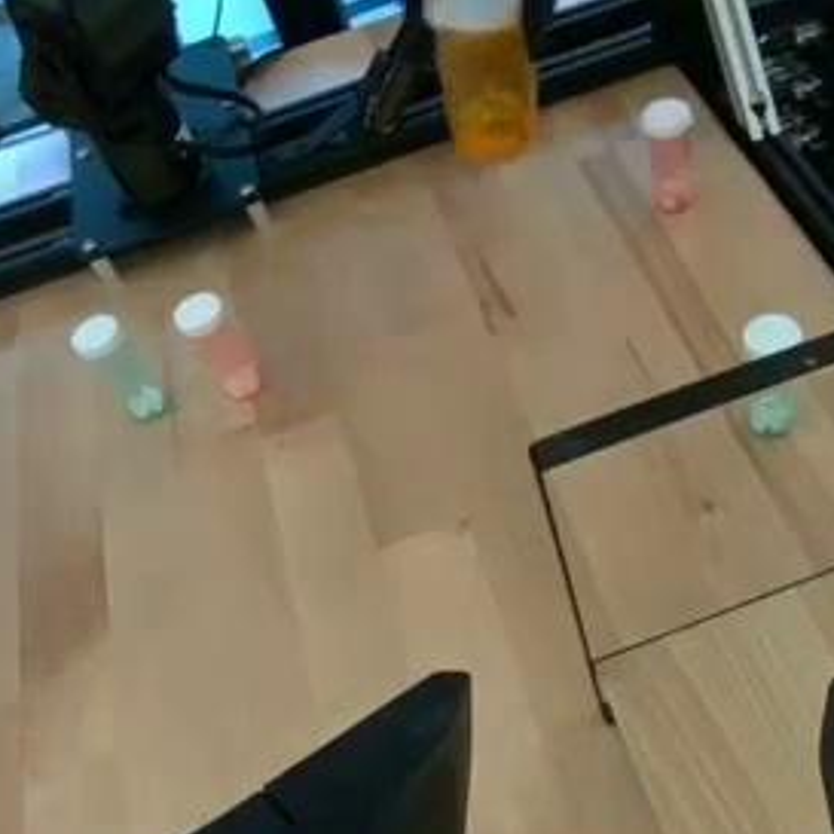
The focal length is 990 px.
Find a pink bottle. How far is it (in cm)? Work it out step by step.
Position in the image: (224, 349)
Edge pixels: (187, 300), (257, 393)
Size in pixels = √((257 - 187)² + (393 - 300)²) = 116 px
Actual size ≈ 6.3 cm
Depth = focal length · actual size / size in pixels = 990 · 6.3 / 116 = 53.8 cm
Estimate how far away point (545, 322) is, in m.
0.565
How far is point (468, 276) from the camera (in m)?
0.596
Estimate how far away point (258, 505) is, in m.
0.526
